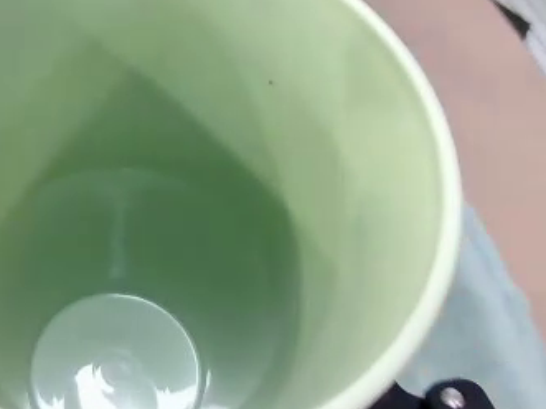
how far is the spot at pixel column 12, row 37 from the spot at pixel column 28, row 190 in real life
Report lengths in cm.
About 4.6 cm.

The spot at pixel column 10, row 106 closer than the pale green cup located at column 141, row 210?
Yes.

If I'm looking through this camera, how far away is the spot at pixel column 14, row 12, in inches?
About 3.9 in.

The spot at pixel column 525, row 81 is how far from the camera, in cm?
About 36.3 cm.

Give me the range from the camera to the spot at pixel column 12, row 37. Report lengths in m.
About 0.102 m.

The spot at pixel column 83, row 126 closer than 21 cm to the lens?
Yes.

